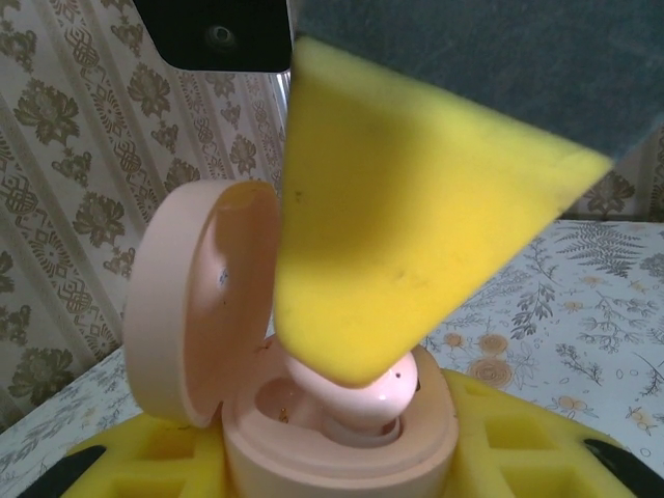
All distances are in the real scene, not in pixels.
Q: Distance between pixel (113, 197) and pixel (362, 431) please
No need to be exact.
A: 57 cm
Q: Distance between the pink earbud located at (365, 403) and pixel (544, 271) please
No need to be exact.
A: 51 cm
Q: Distance between pixel (84, 157) and pixel (73, 416) please
No need to be exact.
A: 30 cm
Q: Distance between pixel (421, 211) and pixel (422, 381) please
No need to be exact.
A: 4 cm
Q: Could you check which is nearer to the camera, pixel (84, 157) or the pink earbud located at (365, 403)?
A: the pink earbud located at (365, 403)
